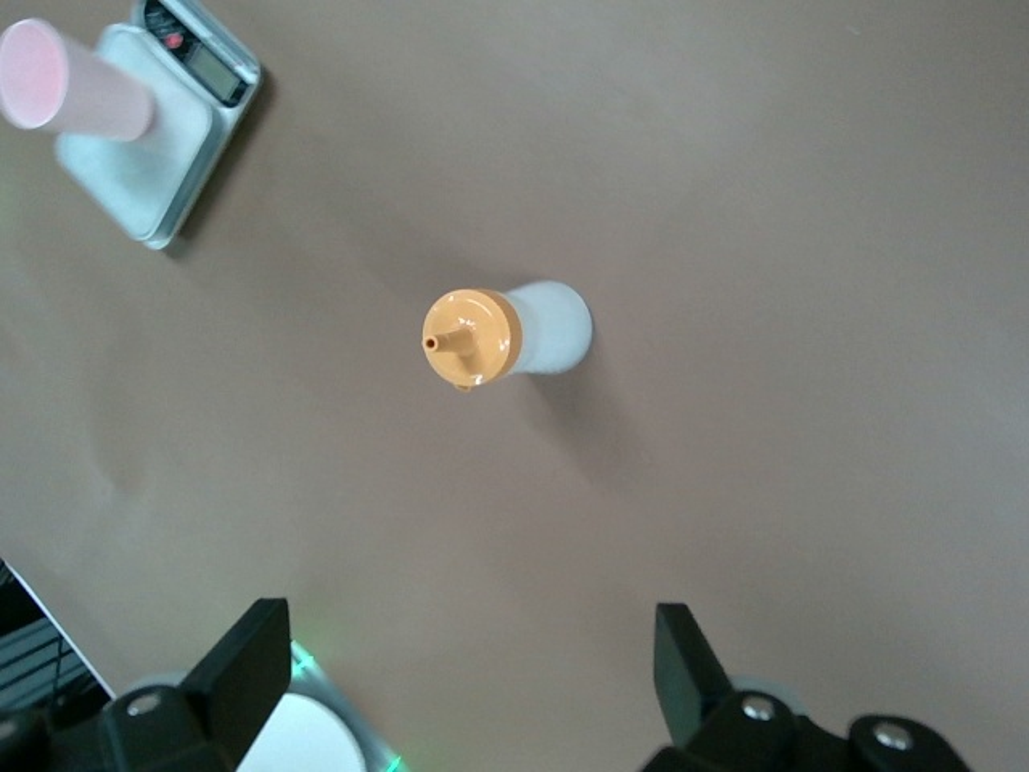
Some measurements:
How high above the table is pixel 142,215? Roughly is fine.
0.03 metres
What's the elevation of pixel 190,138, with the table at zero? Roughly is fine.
0.03 metres
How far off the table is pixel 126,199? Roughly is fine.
0.03 metres
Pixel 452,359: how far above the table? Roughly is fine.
0.16 metres
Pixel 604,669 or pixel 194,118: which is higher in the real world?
pixel 194,118
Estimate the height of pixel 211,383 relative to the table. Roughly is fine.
0.00 metres
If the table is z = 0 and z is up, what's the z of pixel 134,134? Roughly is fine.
0.04 metres
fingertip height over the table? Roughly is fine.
0.32 metres
